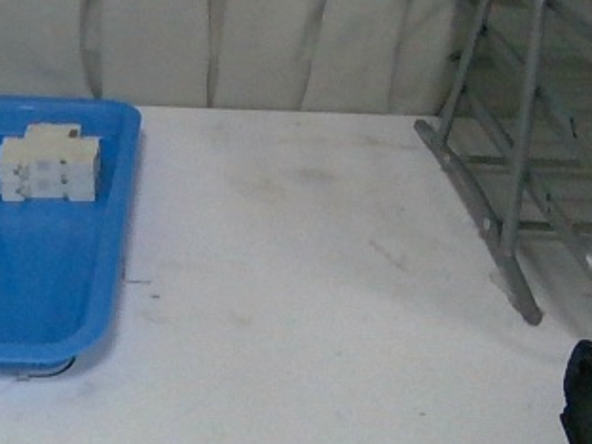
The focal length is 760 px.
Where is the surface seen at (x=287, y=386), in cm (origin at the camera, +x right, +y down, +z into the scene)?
(-0.6, 9.5, 45.0)

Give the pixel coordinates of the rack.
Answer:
[518, 86]

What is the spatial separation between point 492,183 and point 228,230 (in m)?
0.232

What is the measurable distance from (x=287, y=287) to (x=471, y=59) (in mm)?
240

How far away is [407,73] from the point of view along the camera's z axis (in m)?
0.726

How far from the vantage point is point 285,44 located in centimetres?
69.2

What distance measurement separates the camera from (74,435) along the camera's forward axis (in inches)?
15.64

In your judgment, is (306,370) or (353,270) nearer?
(306,370)

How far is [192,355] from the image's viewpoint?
45.8cm

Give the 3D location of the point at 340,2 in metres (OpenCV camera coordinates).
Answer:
(0.038, -0.192, 0.666)

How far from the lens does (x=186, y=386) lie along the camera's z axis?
0.438 m

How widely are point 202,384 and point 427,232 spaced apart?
23.6cm

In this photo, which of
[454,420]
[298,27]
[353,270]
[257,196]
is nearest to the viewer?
[454,420]

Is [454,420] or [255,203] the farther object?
[255,203]

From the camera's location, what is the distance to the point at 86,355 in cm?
44.5

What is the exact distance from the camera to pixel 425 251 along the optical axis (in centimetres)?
57.7

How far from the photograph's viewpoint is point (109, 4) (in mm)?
633

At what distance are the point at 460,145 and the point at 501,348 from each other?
0.843 feet
